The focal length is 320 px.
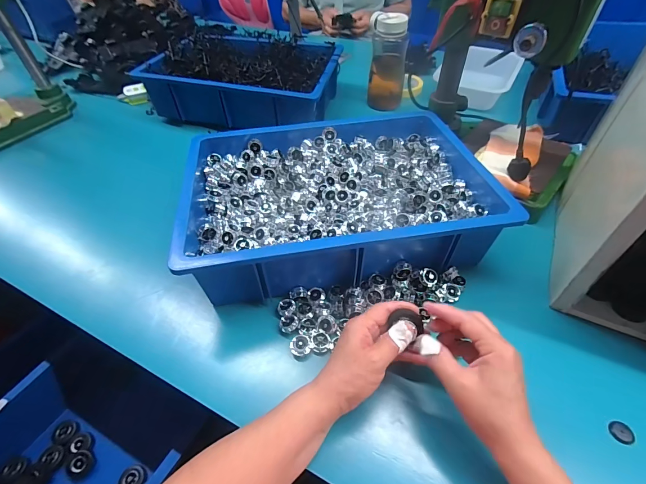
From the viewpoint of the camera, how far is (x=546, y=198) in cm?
55.6

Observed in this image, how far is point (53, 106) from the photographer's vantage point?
0.868 meters

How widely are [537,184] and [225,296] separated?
560mm

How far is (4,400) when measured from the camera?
21.10 inches

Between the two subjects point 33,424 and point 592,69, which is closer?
point 33,424

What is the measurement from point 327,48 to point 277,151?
1.580 feet

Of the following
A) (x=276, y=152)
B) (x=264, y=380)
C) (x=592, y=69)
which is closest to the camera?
(x=264, y=380)

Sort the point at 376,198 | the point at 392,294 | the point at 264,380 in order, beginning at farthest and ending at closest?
1. the point at 376,198
2. the point at 392,294
3. the point at 264,380

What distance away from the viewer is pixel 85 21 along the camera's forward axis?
3.649 ft

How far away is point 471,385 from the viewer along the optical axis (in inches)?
10.97

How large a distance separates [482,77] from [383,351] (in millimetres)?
821

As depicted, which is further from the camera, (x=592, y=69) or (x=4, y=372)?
(x=4, y=372)

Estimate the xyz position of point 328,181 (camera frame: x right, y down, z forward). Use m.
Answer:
(0.009, -0.103, 0.545)

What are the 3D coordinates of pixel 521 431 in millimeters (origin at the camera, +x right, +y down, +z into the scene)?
(160, 153, 258)

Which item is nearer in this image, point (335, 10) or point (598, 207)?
point (598, 207)

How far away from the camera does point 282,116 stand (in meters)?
0.728

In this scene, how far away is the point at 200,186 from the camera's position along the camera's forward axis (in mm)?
520

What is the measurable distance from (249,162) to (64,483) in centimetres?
61.7

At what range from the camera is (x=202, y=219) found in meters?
0.493

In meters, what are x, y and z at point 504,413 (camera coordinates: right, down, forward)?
(0.150, 0.141, 0.264)

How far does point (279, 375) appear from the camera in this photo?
388 millimetres

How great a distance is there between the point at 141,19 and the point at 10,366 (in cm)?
123.6

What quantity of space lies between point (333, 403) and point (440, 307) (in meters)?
0.141
